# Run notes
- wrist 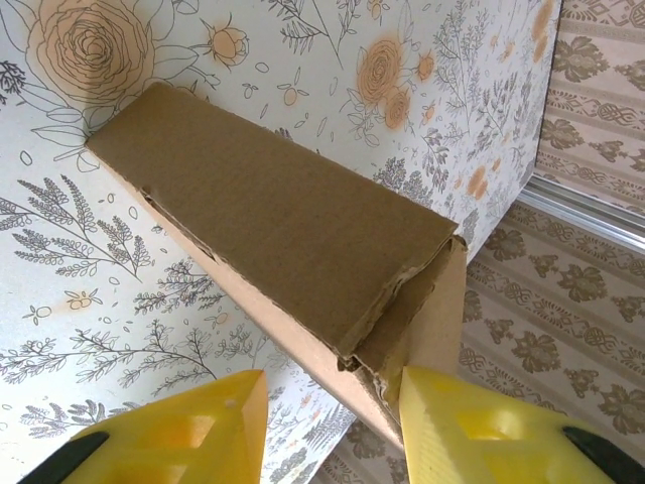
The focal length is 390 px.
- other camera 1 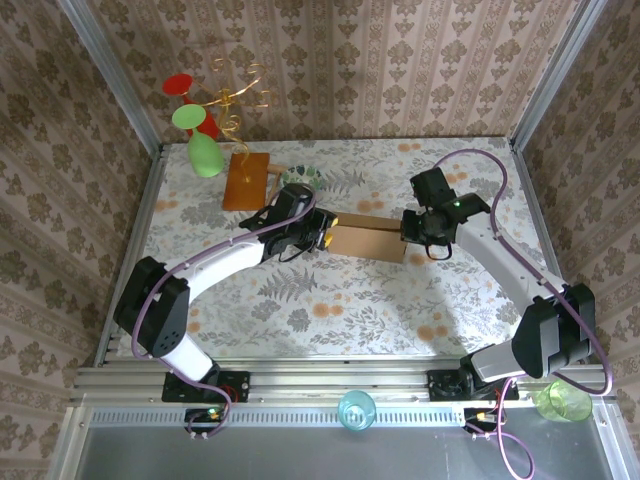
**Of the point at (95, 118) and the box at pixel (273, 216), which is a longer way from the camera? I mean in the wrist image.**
The point at (95, 118)

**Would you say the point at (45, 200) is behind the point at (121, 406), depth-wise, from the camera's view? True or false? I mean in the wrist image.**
False

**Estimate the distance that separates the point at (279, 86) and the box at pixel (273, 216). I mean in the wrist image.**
12.8 cm

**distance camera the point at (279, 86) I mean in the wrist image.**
20.6 cm

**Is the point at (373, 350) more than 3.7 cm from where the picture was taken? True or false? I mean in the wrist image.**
True

